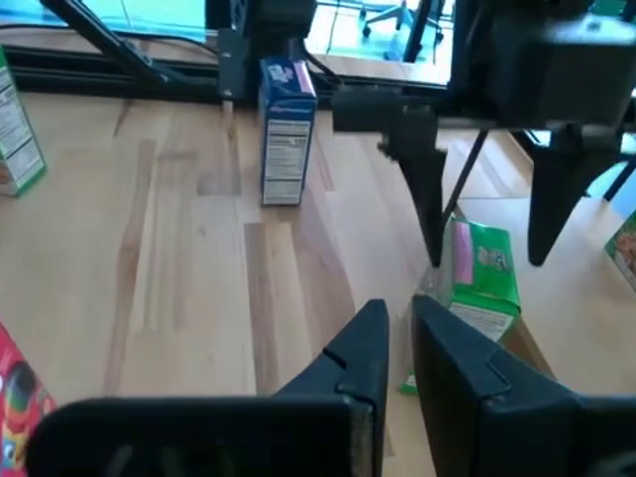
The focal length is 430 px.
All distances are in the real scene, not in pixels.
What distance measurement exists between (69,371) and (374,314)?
0.284m

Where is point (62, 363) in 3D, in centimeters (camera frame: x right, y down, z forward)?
(-17.0, 8.4, 30.5)

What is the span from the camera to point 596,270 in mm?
374

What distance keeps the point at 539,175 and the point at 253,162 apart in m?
0.328

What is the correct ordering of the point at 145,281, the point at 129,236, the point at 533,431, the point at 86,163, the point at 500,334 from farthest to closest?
the point at 86,163, the point at 129,236, the point at 145,281, the point at 500,334, the point at 533,431

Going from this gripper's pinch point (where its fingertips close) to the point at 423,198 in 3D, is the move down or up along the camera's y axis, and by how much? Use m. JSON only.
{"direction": "up", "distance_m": 0.041}

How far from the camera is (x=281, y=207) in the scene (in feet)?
1.461

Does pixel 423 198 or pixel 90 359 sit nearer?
pixel 423 198

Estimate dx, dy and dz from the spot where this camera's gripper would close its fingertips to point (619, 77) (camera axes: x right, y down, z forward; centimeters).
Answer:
(9.5, -8.1, 4.7)

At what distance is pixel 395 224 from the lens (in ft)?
1.480

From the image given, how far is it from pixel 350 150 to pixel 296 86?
0.179 metres

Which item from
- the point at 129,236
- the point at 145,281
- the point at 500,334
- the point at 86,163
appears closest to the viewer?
the point at 500,334

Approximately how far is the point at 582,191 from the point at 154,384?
0.969ft

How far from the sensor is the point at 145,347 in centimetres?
32.0

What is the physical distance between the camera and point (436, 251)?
245mm

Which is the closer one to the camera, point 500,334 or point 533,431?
point 533,431

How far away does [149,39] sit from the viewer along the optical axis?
0.655 m

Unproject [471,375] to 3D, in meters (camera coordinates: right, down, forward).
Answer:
(0.023, 0.021, 0.063)

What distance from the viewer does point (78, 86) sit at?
53.1cm

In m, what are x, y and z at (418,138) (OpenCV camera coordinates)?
(0.050, -0.049, 0.209)

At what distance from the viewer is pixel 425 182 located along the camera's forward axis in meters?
0.224

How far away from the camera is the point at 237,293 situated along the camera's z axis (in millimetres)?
364

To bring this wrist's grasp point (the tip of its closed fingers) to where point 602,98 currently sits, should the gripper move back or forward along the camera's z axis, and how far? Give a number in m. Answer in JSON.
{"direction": "forward", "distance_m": 0.053}

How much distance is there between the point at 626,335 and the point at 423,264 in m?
0.181

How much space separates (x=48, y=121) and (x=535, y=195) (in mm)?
496

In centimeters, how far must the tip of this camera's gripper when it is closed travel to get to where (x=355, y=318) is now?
2.3
